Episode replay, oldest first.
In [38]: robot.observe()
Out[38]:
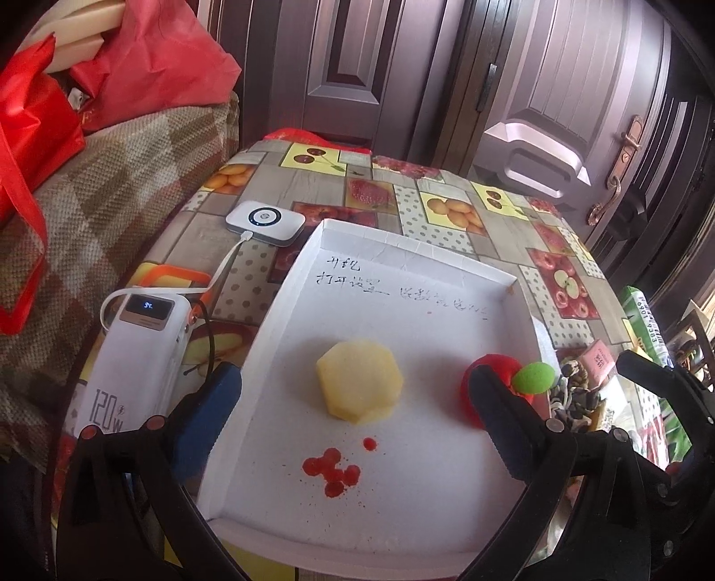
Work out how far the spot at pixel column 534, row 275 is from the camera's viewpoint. ~383 mm
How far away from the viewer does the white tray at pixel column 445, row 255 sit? ~305 mm
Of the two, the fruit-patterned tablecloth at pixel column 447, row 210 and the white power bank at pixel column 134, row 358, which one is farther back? the fruit-patterned tablecloth
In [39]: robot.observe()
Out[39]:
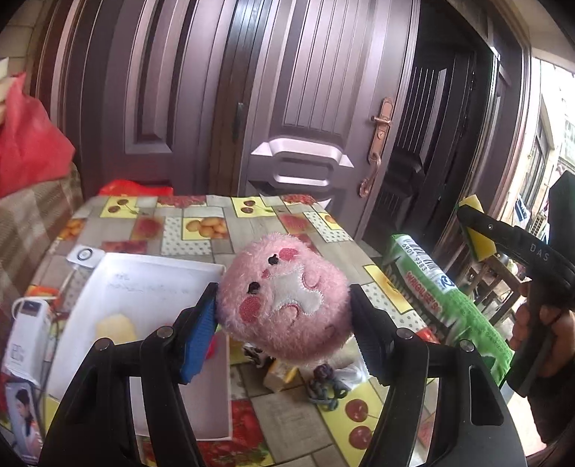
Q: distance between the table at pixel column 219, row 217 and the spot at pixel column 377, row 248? ~1811 mm
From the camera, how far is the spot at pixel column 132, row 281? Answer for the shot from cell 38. ~237 mm
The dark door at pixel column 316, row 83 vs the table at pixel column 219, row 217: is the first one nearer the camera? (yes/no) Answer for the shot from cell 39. no
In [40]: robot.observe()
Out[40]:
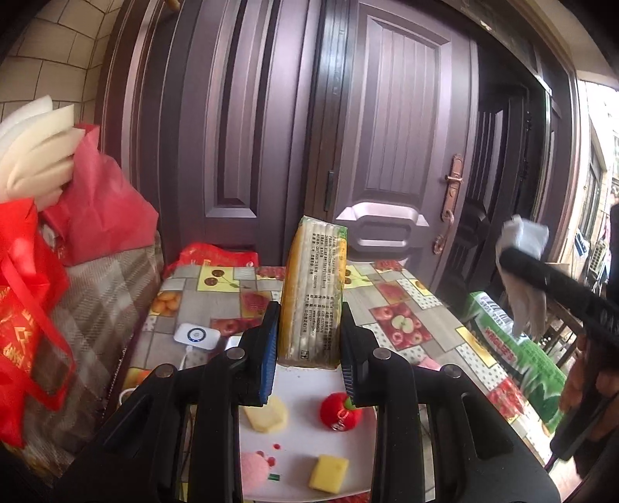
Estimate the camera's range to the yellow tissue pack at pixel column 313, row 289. ~107 mm
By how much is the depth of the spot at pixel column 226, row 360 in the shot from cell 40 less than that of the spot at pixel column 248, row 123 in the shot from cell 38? 523 mm
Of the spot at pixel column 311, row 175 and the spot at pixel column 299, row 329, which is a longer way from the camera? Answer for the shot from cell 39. the spot at pixel column 311, row 175
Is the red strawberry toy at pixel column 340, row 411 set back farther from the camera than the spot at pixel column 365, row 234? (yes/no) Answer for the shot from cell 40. no
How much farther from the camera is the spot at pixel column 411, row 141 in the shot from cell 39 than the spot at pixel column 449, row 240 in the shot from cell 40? 447 mm
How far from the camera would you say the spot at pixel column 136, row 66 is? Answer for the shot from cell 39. ~553 mm
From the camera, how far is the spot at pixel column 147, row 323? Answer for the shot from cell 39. ~299 mm
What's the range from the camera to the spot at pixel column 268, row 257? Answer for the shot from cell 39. ~108 mm
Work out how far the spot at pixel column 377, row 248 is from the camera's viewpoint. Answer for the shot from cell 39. ~2083 mm
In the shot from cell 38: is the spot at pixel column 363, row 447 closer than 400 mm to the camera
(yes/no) yes
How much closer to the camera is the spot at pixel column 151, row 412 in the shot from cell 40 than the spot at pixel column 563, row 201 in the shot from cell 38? 737 mm
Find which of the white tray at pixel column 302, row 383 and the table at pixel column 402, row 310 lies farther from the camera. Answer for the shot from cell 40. the table
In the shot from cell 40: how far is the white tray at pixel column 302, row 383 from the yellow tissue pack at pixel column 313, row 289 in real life ~367 mm
